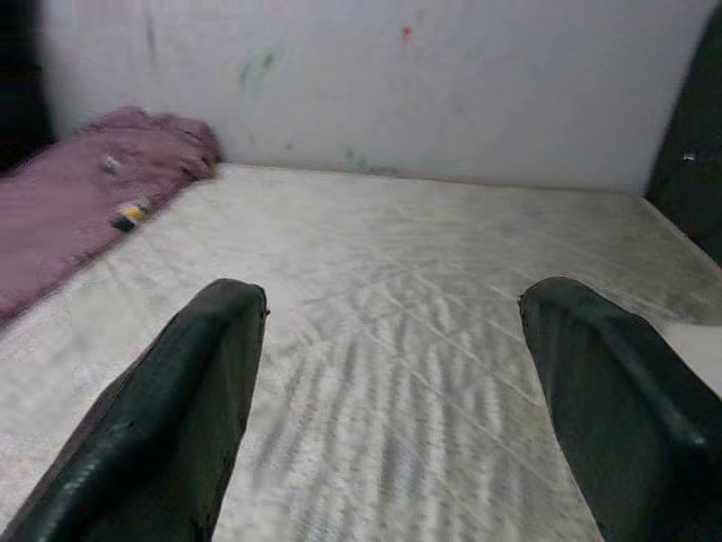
**Question:** Need depth of the spot at pixel (279, 260) from the camera.
**Answer:** 92.5 cm.

**Question:** Tell me how far into the scene the spot at pixel (267, 51) sits, measured from the camera.
**Answer:** 126.2 cm.

**Question:** Tell me the distance from the viewpoint to the spot at pixel (245, 403).
**Answer:** 9.0 cm.

